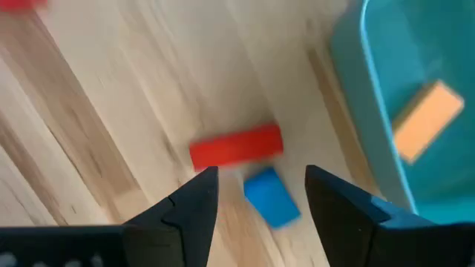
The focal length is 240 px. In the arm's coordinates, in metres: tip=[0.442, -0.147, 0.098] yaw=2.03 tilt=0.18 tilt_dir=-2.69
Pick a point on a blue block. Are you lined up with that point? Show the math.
Blue block: at (271, 194)
Spot straight below the gripper: (254, 138)
Gap right in the picture ≈ 0.015 m
Gap up in the picture ≈ -0.046 m
Picture right, in the arm's axes = (cos(yaw), sin(yaw)) = (cos(2.03), sin(2.03)) = (-0.443, 0.896)
Picture up, in the arm's axes = (-sin(yaw), cos(yaw)) = (-0.896, -0.443)
Move = gap right · picture right + gap up · picture up = 0.015 · (-0.443, 0.896) + (-0.046) · (-0.896, -0.443) = (0.035, 0.034) m
Goal = tip + move = (0.442, -0.147) + (0.035, 0.034) = (0.477, -0.113) m
Distance to move = √(0.035² + 0.034²) = 0.049 m
Lined up (within 0.02 m)? 0.049 ≥ 0.02, so no
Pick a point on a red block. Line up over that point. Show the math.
Red block: at (237, 147)
Spot straight below the gripper: (254, 138)
Gap right in the picture ≈ -0.013 m
Gap up in the picture ≈ -0.007 m
Picture right, in the arm's axes = (cos(yaw), sin(yaw)) = (cos(2.03), sin(2.03)) = (-0.443, 0.896)
Picture up, in the arm's axes = (-sin(yaw), cos(yaw)) = (-0.896, -0.443)
Move = gap right · picture right + gap up · picture up = -0.013 · (-0.443, 0.896) + (-0.007) · (-0.896, -0.443) = (0.012, -0.009) m
Goal = tip + move = (0.442, -0.147) + (0.012, -0.009) = (0.454, -0.156) m
Distance to move = √(0.012² + (-0.009)²) = 0.015 m
Lined up before the move (within 0.02 m)? 0.015 < 0.02, so yes
